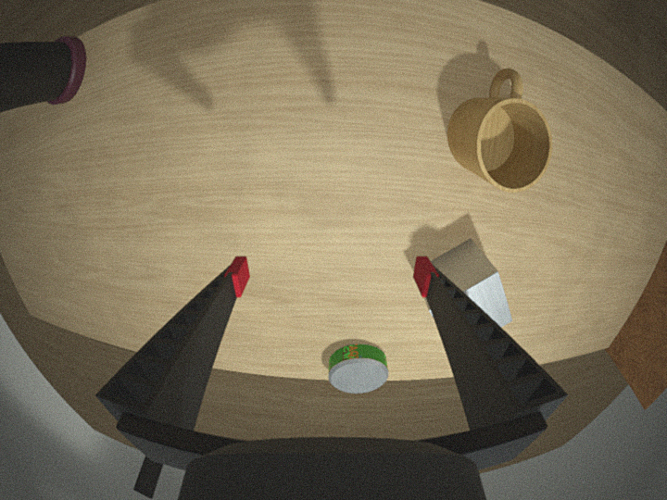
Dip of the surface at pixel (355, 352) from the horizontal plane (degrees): 90
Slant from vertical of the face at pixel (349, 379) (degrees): 90
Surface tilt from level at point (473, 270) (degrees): 90
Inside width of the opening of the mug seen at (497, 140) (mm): 72
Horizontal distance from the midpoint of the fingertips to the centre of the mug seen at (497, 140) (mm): 158
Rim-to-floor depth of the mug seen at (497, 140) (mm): 58
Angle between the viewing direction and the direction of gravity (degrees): 29
